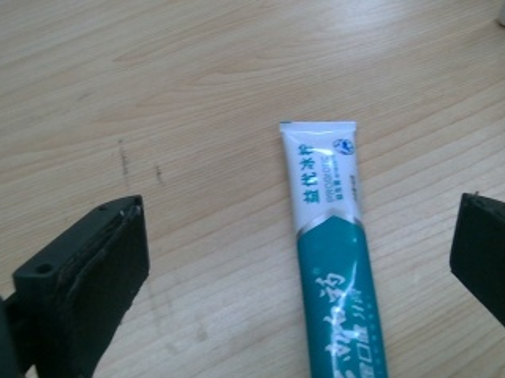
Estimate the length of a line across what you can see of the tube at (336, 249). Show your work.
Real size ≈ 3.3 cm
Opposite edges: (298, 255), (367, 246)
Size in the image = √((367 - 298)² + (255 - 246)²) = 70 px
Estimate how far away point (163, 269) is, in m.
0.190
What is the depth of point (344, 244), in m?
0.163
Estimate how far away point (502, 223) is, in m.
0.078
